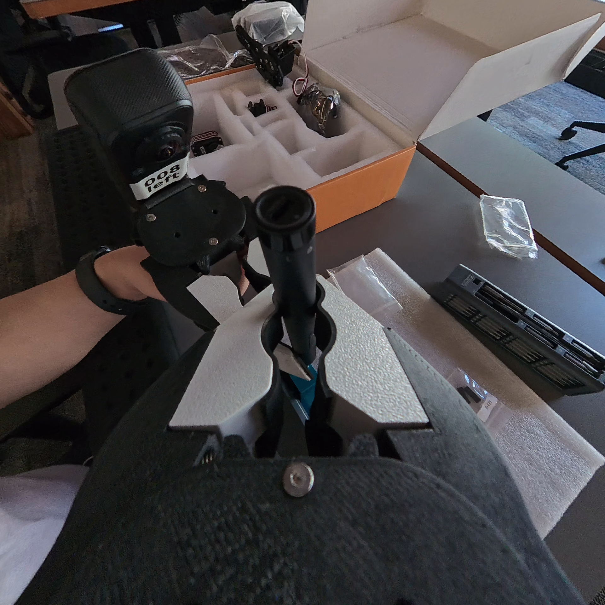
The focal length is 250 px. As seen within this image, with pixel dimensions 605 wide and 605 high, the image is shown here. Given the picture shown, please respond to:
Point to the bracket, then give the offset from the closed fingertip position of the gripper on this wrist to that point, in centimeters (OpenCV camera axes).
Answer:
(302,389), offset (0.2, 9.1, 7.3)

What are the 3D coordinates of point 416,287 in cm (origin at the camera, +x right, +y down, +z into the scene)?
(14.8, -1.9, 33.0)

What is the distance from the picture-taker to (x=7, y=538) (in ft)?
0.669

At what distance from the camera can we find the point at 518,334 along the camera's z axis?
0.268 meters

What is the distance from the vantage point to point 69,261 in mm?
334

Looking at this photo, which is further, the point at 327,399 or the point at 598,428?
the point at 598,428

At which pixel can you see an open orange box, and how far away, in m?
(360,193), 0.351 m

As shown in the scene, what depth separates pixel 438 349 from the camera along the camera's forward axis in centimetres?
29.2

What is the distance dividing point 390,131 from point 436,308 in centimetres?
26.1

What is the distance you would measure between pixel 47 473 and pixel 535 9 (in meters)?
0.926

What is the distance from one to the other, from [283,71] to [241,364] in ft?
1.814

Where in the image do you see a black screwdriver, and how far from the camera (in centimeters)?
[291, 262], 7.6 centimeters

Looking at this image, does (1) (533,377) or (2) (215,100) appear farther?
(2) (215,100)

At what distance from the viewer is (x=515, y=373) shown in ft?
0.927

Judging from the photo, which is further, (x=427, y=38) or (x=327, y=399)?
(x=427, y=38)

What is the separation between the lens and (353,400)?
0.228 feet

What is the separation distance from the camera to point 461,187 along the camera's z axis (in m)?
0.421

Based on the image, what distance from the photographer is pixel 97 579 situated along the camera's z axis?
3.9 centimetres

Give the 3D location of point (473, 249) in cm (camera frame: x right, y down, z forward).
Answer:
(24.5, -7.6, 36.2)

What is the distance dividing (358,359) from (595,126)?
2.399 meters
